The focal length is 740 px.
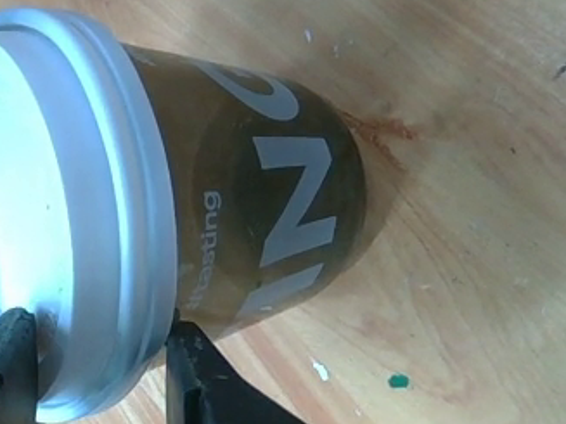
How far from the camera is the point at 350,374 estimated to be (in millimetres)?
216

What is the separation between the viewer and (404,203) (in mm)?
203

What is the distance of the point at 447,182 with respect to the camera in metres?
0.195

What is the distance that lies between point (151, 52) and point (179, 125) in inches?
0.98

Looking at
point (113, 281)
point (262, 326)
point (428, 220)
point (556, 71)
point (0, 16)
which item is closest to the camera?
point (113, 281)

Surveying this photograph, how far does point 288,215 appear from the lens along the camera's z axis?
0.564 feet

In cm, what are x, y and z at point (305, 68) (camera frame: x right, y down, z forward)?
(0.5, -4.1, 21.9)

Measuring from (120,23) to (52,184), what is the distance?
0.161 m

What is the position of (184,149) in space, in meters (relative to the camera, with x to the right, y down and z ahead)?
(-0.019, -0.012, 0.141)

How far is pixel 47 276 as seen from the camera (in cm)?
12.7

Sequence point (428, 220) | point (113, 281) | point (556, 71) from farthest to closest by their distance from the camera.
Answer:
1. point (428, 220)
2. point (556, 71)
3. point (113, 281)

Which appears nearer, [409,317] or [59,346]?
[59,346]

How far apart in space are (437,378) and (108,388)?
0.099m

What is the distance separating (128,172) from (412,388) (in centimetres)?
11.4

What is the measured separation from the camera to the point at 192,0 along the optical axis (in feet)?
0.800

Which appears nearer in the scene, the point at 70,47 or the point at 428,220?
the point at 70,47

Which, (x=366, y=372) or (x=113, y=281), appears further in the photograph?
(x=366, y=372)

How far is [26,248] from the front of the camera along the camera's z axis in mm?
131

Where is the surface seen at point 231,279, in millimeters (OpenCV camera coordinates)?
(-11, 14, 156)

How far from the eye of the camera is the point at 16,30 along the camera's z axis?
0.452 feet

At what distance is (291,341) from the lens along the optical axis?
22.9cm

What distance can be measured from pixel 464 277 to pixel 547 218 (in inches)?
0.96

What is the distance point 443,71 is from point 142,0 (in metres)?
0.116
